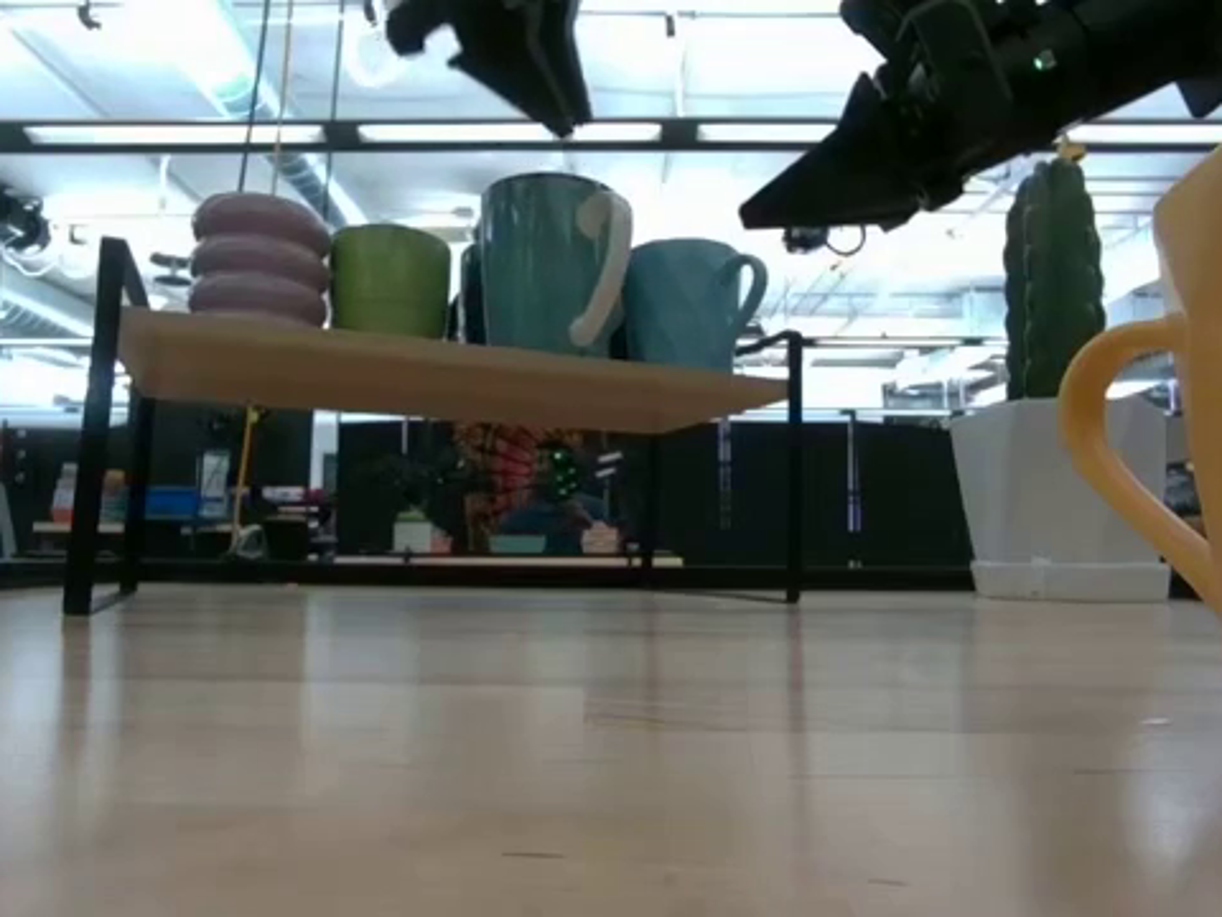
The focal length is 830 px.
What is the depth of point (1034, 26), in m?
0.355
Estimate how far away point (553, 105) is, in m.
0.484
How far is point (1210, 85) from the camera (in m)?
0.358
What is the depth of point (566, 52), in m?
0.507
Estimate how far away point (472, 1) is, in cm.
40.2
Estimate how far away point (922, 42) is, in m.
0.300
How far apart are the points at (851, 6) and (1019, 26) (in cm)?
7.9
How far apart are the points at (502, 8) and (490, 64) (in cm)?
3.9
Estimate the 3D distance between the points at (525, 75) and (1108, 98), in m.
0.292
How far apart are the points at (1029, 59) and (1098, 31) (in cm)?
2.8
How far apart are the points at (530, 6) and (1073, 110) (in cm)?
27.2
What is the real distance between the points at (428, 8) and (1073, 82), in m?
0.297
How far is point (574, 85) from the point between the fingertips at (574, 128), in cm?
2.8
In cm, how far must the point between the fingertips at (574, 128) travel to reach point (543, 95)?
3.5
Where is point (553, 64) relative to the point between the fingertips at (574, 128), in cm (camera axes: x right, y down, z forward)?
-1.3, -4.0, 0.3
